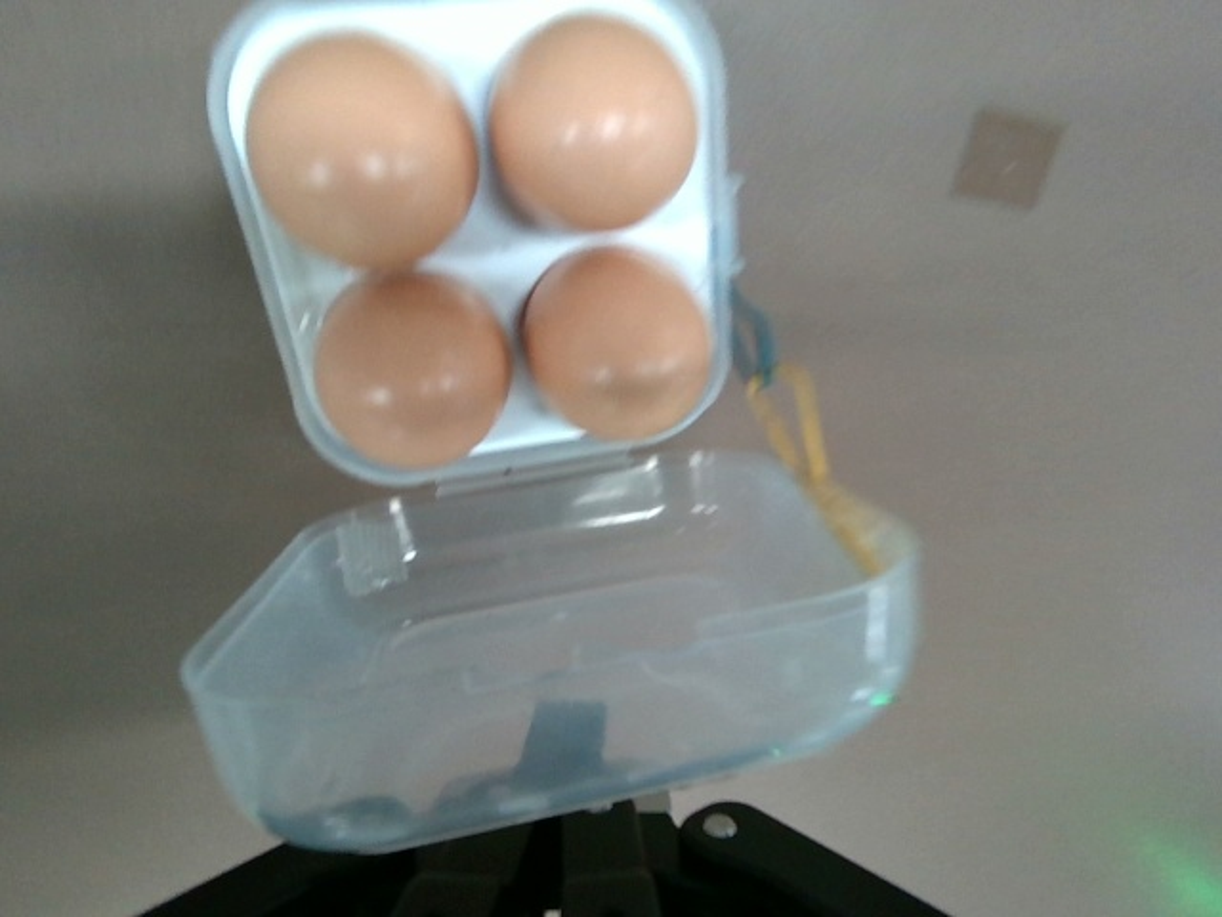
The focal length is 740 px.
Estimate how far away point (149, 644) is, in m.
0.223
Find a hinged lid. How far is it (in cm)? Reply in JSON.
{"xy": [573, 631], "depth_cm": 20.4}
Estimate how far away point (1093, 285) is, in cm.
23.6
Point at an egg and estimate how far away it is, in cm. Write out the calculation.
Position in the image: (363, 144)
Edge pixels: (283, 228), (438, 72)
Apparent span = sqrt((438 - 283)^2 + (228 - 72)^2) = 220 px
True span ≈ 4.1 cm
Distance from the camera = focal length * true span / apparent span = 740 * 4.1 / 220 = 13.8 cm
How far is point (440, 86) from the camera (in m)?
0.139
